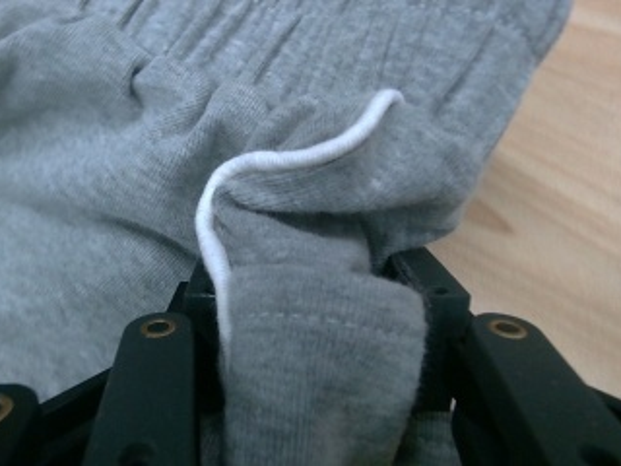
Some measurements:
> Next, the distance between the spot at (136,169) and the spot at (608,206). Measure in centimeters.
About 12.3 centimeters, straight-line.
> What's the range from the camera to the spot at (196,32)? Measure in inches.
About 3.9 inches from the camera.
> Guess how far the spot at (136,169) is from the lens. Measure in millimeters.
About 87 millimeters.
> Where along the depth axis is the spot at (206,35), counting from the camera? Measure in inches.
Somewhere near 3.8 inches.
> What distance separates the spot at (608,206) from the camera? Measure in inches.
4.8 inches or so.
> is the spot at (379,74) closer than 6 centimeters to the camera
nope
